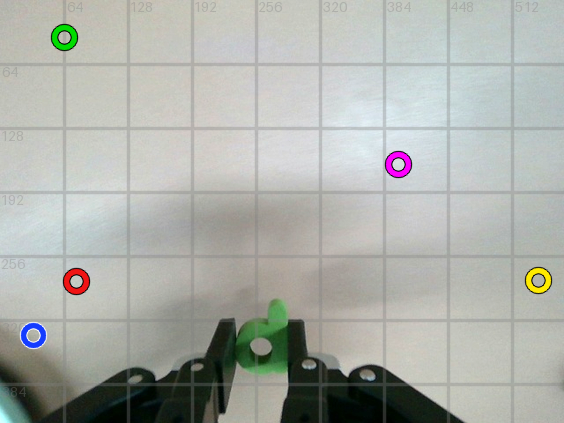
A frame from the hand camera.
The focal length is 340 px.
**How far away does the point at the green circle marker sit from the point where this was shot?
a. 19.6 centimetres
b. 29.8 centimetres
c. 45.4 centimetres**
a

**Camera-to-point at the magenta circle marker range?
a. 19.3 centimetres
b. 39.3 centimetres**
a

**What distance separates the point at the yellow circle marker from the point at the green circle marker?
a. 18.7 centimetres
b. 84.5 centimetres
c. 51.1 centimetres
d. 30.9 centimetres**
d

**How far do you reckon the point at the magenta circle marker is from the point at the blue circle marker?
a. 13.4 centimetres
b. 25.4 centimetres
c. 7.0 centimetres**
b

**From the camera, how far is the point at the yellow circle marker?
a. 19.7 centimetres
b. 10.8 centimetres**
a

